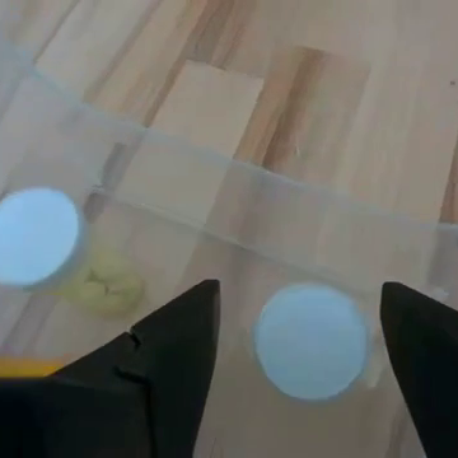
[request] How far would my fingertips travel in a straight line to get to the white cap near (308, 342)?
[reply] 0.6 in
